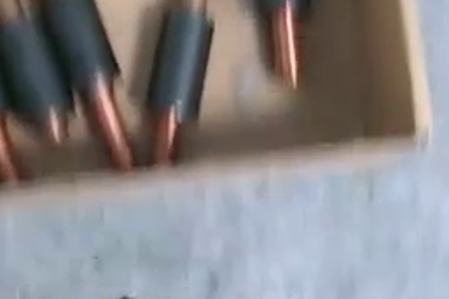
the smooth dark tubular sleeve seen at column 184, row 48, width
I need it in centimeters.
1.7cm
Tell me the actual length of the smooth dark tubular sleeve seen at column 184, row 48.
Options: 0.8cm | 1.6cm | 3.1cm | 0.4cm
3.1cm
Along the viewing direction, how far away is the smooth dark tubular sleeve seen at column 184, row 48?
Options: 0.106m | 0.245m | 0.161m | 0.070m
0.245m
